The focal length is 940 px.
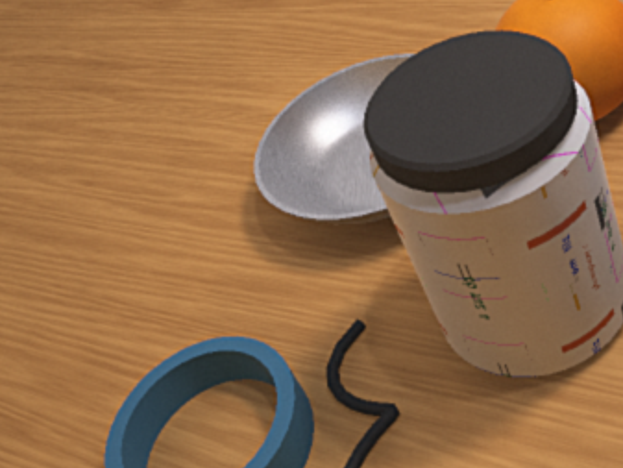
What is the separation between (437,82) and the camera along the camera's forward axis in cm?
36.2

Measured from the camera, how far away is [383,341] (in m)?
0.45

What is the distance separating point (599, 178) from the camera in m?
0.36

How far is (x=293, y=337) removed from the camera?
478 millimetres

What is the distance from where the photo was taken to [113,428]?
44.8cm

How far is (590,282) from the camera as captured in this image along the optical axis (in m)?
0.37

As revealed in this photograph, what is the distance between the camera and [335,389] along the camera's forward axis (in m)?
0.44

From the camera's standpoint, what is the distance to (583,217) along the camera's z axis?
13.86 inches

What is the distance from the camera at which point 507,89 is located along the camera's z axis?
0.34 metres
